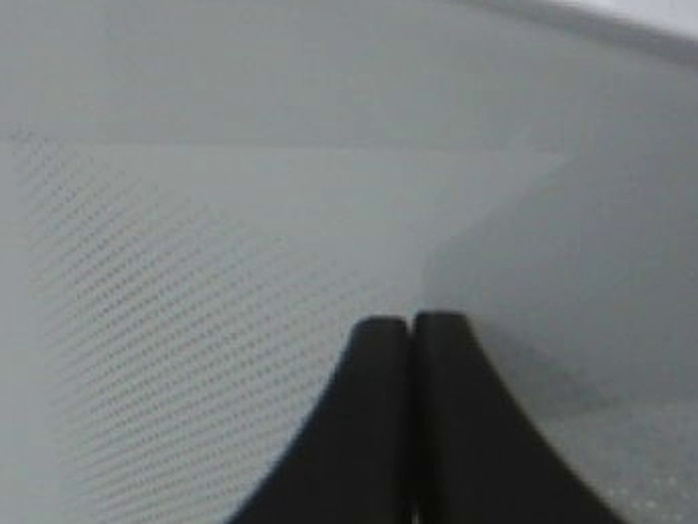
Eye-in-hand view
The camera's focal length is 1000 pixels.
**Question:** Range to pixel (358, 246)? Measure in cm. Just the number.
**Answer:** 12.5

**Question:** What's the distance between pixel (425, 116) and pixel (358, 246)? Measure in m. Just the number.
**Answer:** 0.022

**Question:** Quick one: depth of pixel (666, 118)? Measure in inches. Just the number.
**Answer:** 3.7

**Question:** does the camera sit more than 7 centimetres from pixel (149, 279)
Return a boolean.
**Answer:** True

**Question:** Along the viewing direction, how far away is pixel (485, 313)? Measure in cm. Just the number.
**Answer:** 11.8

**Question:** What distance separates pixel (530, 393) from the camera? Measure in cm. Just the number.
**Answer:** 12.0

